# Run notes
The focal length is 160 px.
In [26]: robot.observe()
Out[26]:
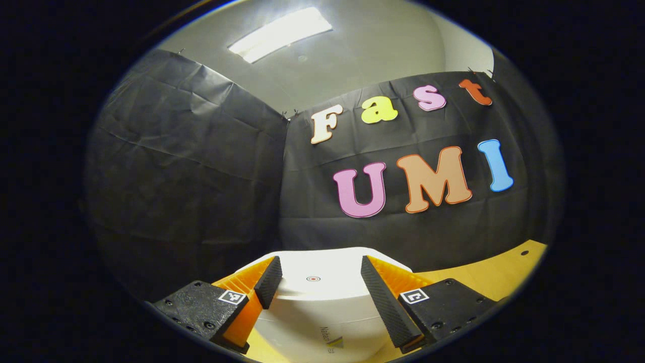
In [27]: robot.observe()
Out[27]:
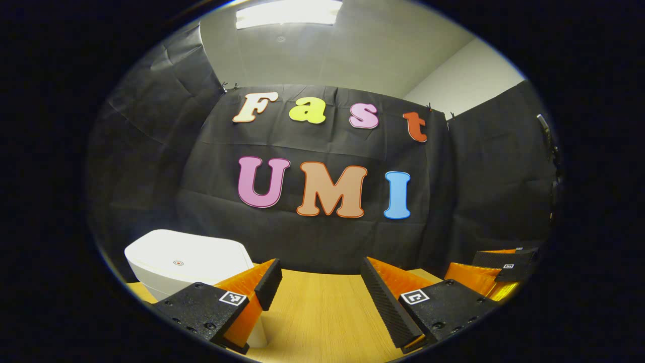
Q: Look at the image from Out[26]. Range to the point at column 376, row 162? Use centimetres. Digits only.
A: 76
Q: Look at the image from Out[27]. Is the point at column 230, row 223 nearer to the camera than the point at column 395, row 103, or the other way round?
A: point at column 230, row 223
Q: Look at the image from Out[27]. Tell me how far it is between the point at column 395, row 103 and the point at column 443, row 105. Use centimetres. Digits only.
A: 96
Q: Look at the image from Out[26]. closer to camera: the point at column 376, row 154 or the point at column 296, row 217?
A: point at column 376, row 154
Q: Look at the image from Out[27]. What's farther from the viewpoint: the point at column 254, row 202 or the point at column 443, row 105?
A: point at column 443, row 105
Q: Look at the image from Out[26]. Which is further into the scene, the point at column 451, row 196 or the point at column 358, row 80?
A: point at column 358, row 80
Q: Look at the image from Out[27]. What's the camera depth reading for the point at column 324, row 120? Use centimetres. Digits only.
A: 85
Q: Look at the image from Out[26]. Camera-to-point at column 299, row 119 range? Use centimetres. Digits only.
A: 120
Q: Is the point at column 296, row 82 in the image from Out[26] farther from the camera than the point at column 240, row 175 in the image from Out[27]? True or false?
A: True.
